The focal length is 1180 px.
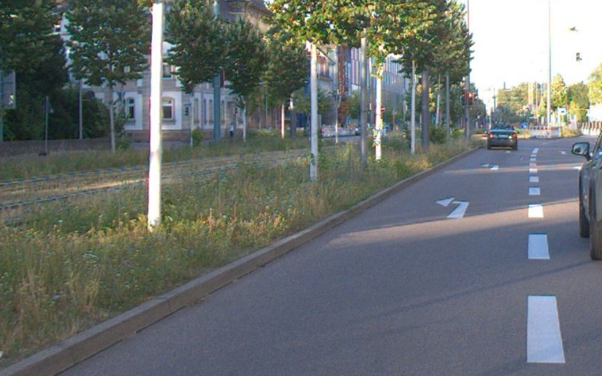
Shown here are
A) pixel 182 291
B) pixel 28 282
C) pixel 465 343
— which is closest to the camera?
pixel 465 343

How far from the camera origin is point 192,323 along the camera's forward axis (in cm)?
909

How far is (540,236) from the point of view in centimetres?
1567

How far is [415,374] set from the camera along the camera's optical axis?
287 inches

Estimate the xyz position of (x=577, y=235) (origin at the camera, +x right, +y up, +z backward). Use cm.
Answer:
(370, -62, -1562)

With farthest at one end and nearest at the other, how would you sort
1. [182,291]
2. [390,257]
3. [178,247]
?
[390,257] > [178,247] > [182,291]

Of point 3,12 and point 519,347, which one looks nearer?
point 519,347

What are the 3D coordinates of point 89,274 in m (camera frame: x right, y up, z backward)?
(-1.64, -0.64, -9.64)

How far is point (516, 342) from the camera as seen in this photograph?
8267 mm

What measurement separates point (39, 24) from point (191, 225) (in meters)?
22.9

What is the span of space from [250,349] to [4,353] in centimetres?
157

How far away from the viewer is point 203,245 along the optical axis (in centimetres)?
1198

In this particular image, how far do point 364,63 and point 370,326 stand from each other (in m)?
19.9

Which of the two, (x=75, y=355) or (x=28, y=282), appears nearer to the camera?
(x=75, y=355)

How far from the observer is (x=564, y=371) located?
721 centimetres

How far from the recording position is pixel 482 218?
1863 centimetres

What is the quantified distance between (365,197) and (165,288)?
11.5 meters

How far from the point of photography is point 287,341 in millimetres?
8382

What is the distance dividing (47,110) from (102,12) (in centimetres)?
2236

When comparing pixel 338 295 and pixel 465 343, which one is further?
pixel 338 295

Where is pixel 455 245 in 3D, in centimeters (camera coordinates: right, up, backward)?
(191, -69, -1461)

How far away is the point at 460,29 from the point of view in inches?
2061

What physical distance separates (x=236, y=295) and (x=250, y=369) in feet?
10.7
